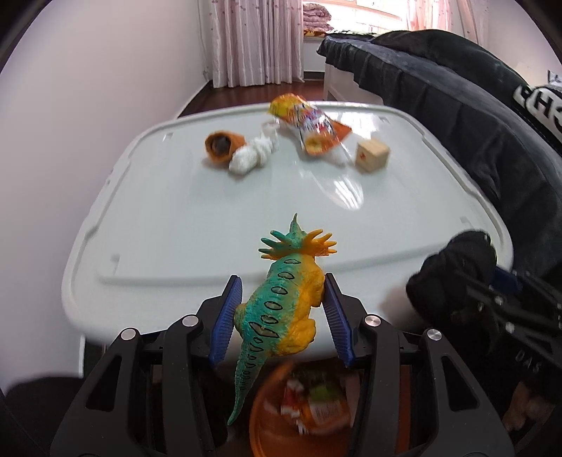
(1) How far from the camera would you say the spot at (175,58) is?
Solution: 89.4 cm
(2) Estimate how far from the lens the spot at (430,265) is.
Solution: 12.5 cm
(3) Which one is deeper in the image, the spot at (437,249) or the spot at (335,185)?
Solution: the spot at (335,185)
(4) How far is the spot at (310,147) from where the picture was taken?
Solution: 28.9 cm
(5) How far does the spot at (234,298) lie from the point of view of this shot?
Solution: 10.2 cm
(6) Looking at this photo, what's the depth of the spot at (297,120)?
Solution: 30.1 cm
